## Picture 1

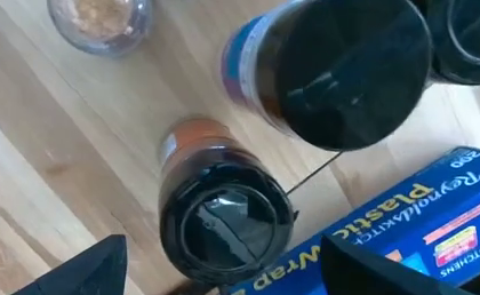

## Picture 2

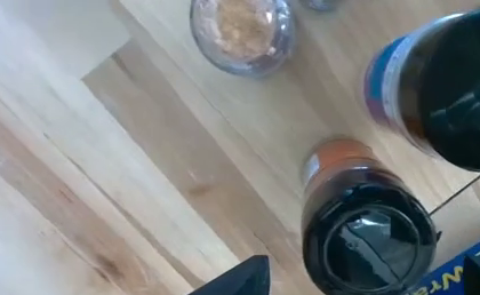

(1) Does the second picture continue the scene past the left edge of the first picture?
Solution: yes
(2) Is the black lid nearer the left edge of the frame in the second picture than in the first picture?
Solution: no
